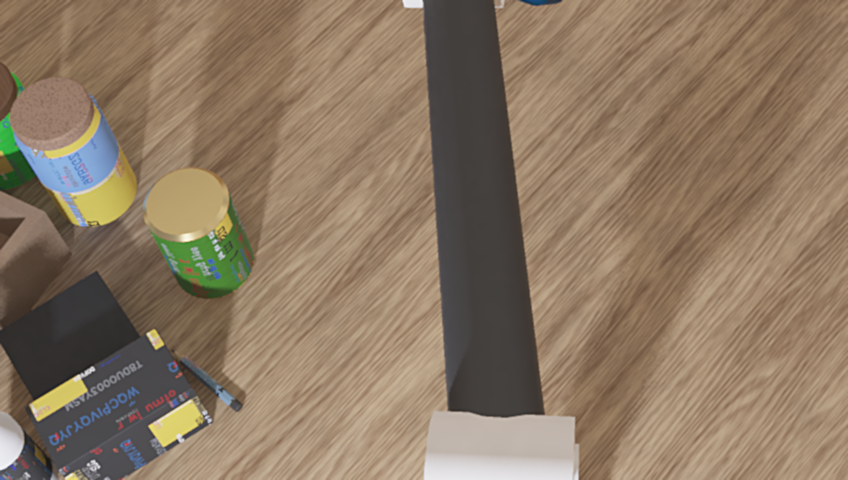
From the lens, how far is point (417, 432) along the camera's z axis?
43.70 inches

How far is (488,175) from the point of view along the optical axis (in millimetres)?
742

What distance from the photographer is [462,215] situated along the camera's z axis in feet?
2.37

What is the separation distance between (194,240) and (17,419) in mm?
229

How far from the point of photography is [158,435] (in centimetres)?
109.5

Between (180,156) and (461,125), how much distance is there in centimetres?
57.0

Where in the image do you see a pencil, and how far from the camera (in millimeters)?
(209, 382), 1143 millimeters

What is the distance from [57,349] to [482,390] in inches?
23.91

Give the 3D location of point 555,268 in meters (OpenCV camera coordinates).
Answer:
(0.116, 0.025, 1.176)

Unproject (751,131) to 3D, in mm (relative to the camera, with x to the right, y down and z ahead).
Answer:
(303, -100, 1230)

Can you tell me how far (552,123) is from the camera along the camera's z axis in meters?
1.26

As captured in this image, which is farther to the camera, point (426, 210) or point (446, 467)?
point (426, 210)

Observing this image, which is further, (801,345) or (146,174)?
(146,174)

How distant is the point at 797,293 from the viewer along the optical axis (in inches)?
44.91

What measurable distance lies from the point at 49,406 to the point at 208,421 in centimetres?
13.2

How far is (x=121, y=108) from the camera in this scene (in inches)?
51.81

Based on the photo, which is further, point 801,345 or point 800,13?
point 800,13

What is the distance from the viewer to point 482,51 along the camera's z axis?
0.82 m
